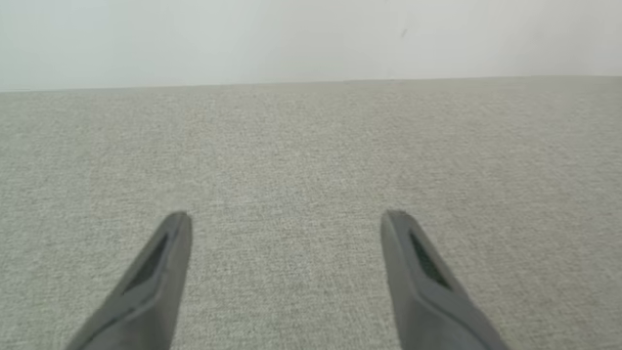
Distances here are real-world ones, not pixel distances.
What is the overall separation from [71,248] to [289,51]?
37.0 cm

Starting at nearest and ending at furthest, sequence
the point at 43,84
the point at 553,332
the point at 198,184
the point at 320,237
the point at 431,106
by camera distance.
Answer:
1. the point at 553,332
2. the point at 320,237
3. the point at 198,184
4. the point at 431,106
5. the point at 43,84

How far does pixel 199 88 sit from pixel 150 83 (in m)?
0.16

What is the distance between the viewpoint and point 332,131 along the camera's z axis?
291 mm

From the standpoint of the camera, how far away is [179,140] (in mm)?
268

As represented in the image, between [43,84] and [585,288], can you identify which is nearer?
[585,288]

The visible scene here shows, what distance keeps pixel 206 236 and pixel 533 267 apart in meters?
0.14

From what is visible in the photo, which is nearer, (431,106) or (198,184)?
(198,184)

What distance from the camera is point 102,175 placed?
233 mm

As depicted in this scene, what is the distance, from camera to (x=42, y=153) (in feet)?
0.81

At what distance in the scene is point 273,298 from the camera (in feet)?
0.58

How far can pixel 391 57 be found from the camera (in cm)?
54.8

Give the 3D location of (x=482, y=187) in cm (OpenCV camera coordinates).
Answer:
(8.7, 0.6, 25.2)

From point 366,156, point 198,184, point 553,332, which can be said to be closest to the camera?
point 553,332

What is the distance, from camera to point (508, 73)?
1.970 ft

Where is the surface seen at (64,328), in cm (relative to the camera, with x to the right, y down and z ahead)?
(-8.6, 5.3, 15.8)

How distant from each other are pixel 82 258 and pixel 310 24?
1.254 feet

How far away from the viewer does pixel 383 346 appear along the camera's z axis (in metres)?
0.17

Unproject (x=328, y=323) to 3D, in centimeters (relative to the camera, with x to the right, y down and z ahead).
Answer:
(0.6, 5.3, 17.1)

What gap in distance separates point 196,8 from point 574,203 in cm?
37.4

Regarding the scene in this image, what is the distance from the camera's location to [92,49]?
45.7 centimetres

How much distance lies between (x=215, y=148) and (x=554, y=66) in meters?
0.51
